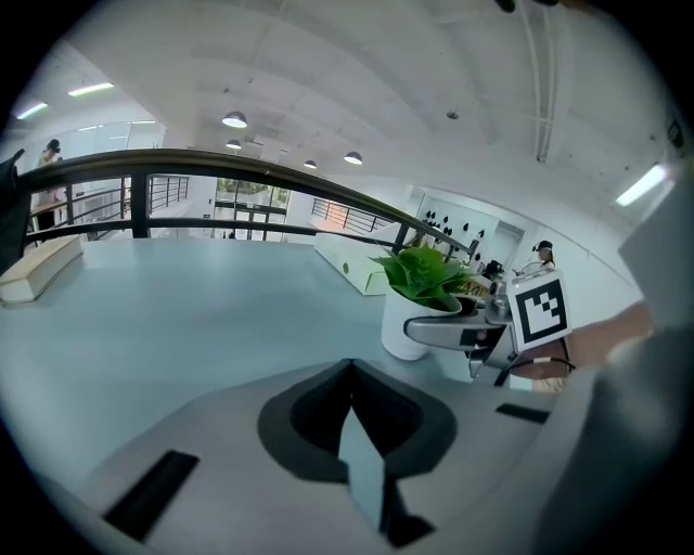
Q: Tell me which of the surface at <462, 158> and the surface at <479, 230> is more distant from the lens. Answer in a sentence.
A: The surface at <479, 230> is the more distant one.
Q: In this photo, does the surface at <214, 252> lie less than 0.2 metres from the point the shot was taken from?
A: No.
Q: What depth does the camera see the surface at <428, 191> at in meters? Tell me briefly.
A: 4.59 metres, roughly.
Q: What's the camera's distance to the surface at <335, 292> in meters? Answer in a sentence.
A: I'd estimate 0.35 metres.
Q: How far from the camera would you say the surface at <231, 294> is in meters? Answer in a sentence.
A: It's about 0.24 metres away.
